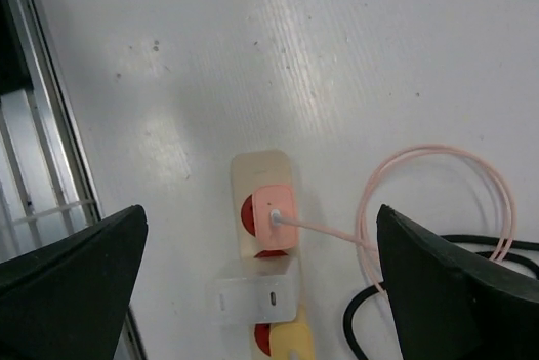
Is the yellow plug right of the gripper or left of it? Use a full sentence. Aligning the TCP with the yellow plug requires a shift to the right.
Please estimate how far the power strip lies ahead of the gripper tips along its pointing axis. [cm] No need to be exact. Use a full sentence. The forward distance from the fingertips along the gripper's pointing direction to the power strip is 11 cm.
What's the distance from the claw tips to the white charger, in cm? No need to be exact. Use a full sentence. Distance from the claw tips to the white charger is estimated at 11 cm.
